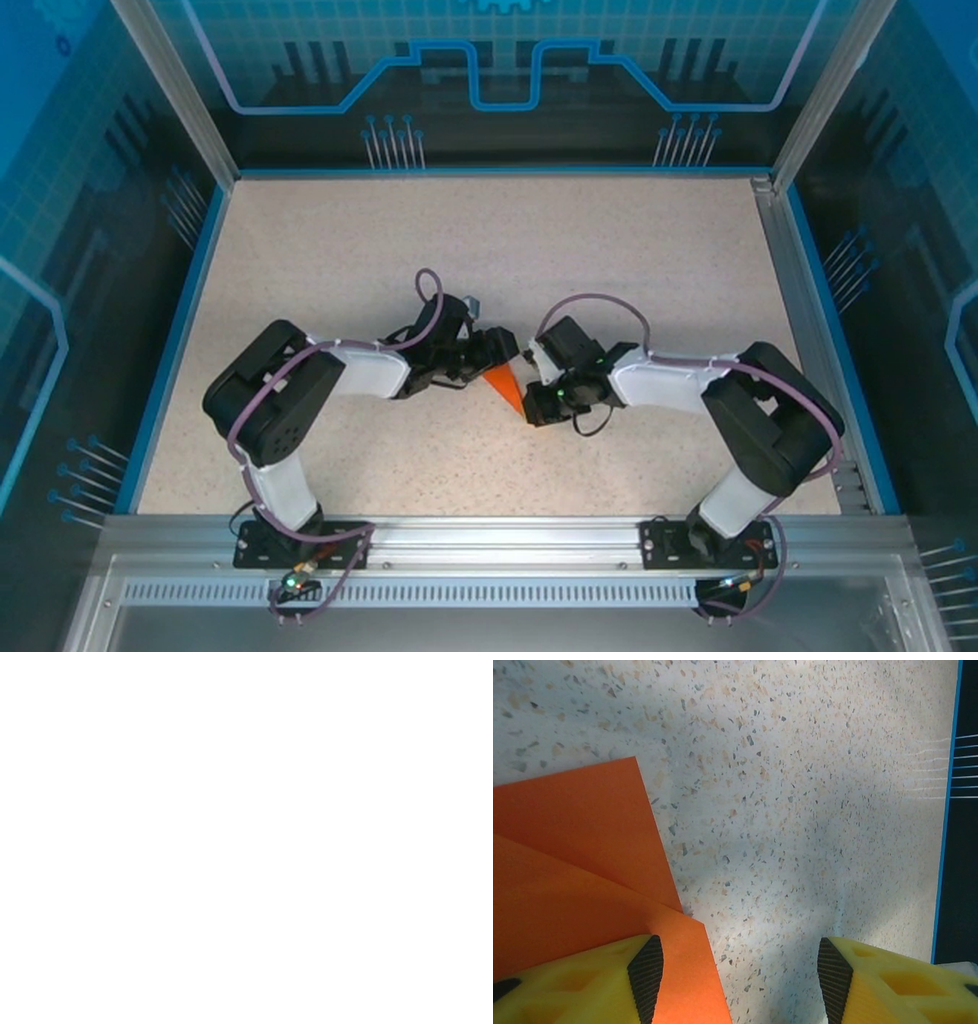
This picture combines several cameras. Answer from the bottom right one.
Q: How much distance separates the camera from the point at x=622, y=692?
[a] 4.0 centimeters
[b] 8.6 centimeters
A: [b]
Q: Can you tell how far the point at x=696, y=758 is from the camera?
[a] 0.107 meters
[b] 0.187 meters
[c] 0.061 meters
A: [a]
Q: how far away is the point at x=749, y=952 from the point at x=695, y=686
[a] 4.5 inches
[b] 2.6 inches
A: [a]
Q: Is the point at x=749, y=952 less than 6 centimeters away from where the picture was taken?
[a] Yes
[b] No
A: [b]
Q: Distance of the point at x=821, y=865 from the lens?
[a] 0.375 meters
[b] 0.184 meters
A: [b]
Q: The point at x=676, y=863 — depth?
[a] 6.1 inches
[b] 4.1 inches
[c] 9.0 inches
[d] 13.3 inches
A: [b]
